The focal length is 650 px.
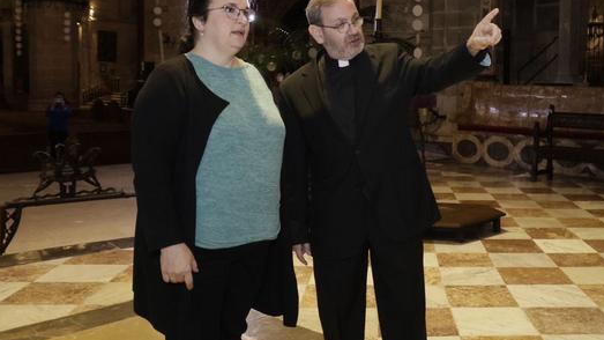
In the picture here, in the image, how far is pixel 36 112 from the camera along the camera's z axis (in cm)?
1609

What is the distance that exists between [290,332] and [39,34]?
15405mm

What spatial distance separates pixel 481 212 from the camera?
542cm

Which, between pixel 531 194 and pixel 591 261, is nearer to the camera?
pixel 591 261

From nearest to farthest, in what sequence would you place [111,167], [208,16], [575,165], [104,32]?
[208,16] → [575,165] → [111,167] → [104,32]

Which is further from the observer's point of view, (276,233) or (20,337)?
(20,337)

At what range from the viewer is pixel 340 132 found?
2.19 m

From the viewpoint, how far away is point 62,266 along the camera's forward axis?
482cm

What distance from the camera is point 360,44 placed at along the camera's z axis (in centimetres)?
222

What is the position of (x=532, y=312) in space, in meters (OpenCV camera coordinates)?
(1.31, 0.80, 3.55)

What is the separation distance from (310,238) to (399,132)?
0.48m

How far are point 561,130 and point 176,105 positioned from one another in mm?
7512

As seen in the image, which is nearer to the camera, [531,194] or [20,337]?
[20,337]

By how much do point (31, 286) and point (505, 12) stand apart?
957cm

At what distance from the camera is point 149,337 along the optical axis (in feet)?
11.3

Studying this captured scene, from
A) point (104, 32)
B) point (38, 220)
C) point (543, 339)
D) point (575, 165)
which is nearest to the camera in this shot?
point (543, 339)

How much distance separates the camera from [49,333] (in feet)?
11.6

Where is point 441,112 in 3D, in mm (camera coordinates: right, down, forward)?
(2465, -1001, 10997)

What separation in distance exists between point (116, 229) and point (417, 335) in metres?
4.26

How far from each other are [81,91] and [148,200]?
22639 millimetres

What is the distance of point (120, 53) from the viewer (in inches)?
986

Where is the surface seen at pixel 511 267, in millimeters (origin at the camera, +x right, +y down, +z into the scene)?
(1467, 679, 4403)

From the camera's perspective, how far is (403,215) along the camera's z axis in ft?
7.15
